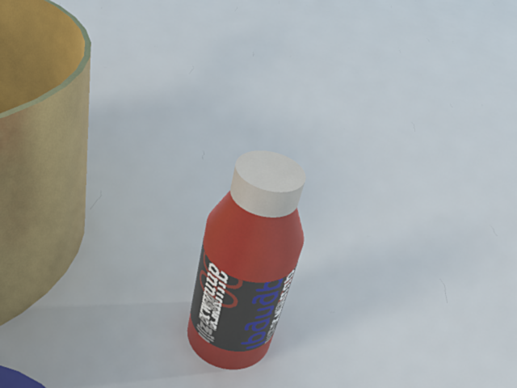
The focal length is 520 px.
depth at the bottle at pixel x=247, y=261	22cm.
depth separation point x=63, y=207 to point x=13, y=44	7cm.
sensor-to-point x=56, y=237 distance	26cm.
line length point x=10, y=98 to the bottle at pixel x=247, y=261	23cm.
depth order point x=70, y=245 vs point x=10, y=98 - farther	Point x=10, y=98.
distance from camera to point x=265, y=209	21cm.
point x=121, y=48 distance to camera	54cm.
